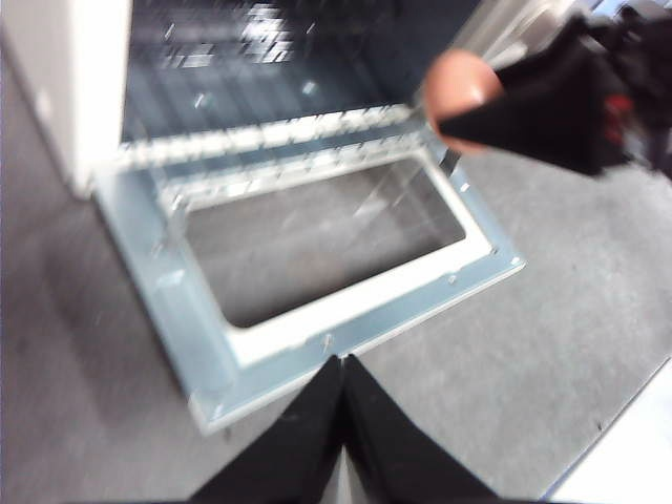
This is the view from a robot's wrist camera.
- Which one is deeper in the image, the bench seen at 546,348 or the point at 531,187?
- The point at 531,187.
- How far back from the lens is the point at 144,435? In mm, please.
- 266 millimeters.
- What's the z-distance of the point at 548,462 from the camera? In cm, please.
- 37.6 centimeters.
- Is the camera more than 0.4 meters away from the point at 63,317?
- No.
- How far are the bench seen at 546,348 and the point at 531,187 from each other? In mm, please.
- 197 millimeters.
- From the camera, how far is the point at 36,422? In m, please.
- 0.247 meters.
